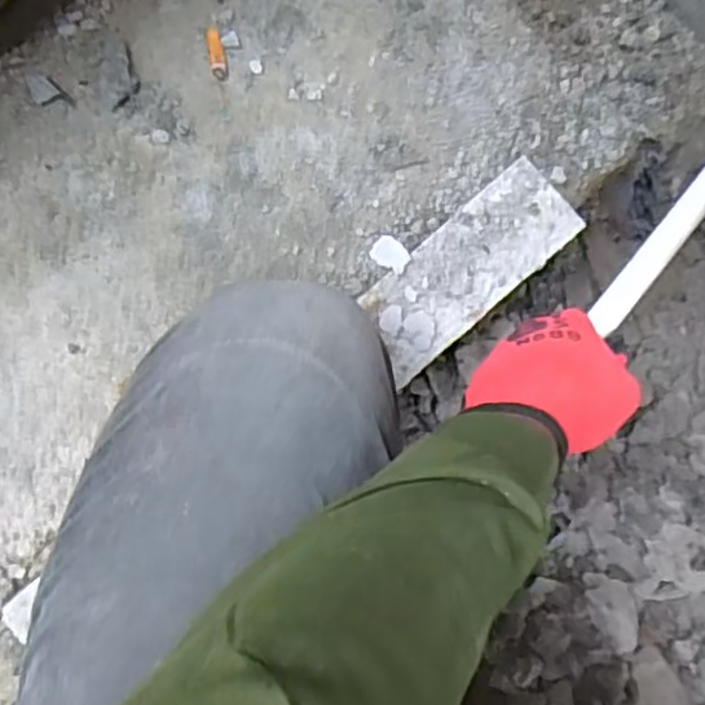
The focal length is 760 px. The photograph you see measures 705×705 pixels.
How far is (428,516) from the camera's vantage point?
0.298 m

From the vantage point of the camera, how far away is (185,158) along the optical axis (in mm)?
517

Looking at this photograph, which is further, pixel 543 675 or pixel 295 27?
pixel 543 675

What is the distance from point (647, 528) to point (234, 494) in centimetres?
40.5

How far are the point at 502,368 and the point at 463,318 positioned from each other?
5.3cm

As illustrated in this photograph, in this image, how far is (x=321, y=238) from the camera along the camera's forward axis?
1.648ft

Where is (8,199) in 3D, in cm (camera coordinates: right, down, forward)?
(-23.8, -10.6, 52.3)

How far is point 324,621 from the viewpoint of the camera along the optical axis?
24.3cm

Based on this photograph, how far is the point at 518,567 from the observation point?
1.096 ft

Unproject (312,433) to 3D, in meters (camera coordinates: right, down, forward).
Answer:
(-0.018, 0.037, 0.345)

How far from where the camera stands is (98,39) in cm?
52.8

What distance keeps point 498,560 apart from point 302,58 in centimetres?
36.7

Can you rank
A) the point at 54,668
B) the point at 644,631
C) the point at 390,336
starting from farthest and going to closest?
1. the point at 644,631
2. the point at 390,336
3. the point at 54,668

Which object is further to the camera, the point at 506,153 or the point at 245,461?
the point at 506,153

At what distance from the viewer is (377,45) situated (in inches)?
20.46

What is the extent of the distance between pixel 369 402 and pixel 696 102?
0.336 meters

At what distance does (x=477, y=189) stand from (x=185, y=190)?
0.640ft

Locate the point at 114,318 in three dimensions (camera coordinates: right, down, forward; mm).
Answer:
(-159, -22, 506)

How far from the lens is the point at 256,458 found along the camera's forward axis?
0.332m

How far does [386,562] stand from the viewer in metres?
0.272

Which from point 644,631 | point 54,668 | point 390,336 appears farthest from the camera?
point 644,631

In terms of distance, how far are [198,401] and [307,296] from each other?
0.247ft

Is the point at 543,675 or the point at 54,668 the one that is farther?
the point at 543,675
